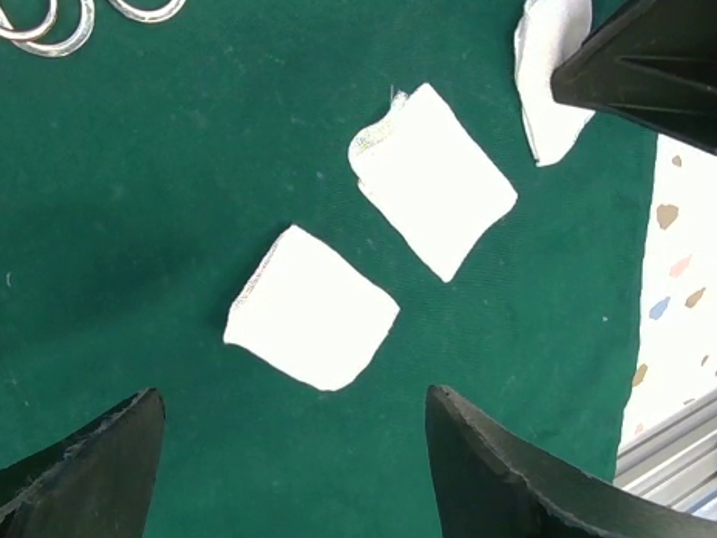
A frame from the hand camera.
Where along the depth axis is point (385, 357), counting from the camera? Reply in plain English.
Point (385, 357) sits about 26 centimeters away.

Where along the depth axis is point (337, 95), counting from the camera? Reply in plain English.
Point (337, 95) sits about 21 centimeters away.

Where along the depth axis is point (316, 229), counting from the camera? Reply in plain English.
Point (316, 229) sits about 22 centimeters away.

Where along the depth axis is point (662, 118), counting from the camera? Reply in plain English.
Point (662, 118) sits about 23 centimeters away.

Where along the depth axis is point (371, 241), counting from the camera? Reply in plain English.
Point (371, 241) sits about 24 centimeters away.

